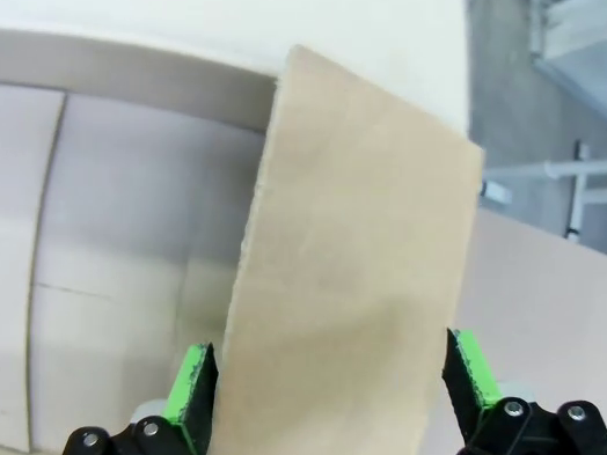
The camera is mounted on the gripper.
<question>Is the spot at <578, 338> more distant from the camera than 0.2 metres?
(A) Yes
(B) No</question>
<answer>(A)</answer>
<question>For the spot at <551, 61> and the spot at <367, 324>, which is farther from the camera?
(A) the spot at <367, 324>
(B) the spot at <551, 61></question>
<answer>(B)</answer>
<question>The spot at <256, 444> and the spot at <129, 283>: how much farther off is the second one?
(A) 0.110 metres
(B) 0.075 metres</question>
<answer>(A)</answer>
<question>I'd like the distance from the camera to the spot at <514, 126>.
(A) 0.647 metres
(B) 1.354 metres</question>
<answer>(B)</answer>
